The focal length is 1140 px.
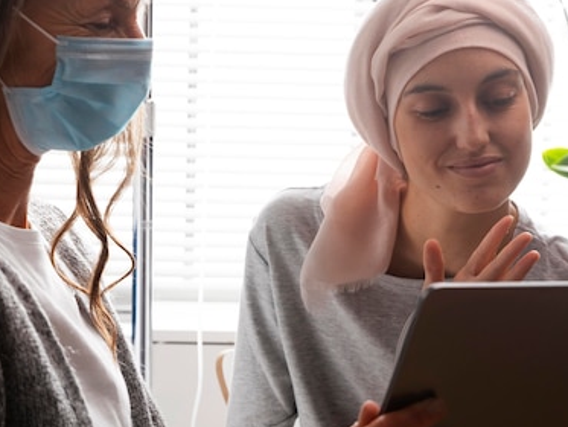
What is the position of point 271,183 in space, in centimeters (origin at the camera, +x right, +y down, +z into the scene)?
(-3, -8, 299)

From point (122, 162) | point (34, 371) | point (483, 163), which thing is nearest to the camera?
point (34, 371)

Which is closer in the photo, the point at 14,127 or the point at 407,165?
the point at 14,127

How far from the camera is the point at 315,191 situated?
5.79 feet

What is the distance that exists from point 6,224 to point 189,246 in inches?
70.6

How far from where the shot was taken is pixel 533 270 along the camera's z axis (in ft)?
5.21

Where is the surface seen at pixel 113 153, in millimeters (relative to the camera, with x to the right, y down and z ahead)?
(-217, -77, 1454)

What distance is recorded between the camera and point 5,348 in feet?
3.34

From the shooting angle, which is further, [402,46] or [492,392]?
[402,46]

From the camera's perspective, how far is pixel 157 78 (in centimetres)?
294

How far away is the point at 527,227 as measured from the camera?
5.32 ft

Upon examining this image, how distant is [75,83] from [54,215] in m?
0.27

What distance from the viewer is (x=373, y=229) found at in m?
1.62

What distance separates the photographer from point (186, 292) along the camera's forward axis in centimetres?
299

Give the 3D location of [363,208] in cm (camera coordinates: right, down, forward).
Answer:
(11, -1, 162)

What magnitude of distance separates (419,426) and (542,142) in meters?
2.17

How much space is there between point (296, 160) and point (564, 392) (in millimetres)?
1895

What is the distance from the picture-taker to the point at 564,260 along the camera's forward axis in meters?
1.60

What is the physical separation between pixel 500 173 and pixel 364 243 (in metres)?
0.22

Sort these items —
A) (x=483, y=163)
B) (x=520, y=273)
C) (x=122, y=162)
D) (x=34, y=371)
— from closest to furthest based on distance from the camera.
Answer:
1. (x=34, y=371)
2. (x=520, y=273)
3. (x=483, y=163)
4. (x=122, y=162)

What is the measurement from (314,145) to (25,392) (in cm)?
203

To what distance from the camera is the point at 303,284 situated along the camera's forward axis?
1.62 m

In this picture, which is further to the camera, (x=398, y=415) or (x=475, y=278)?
(x=475, y=278)
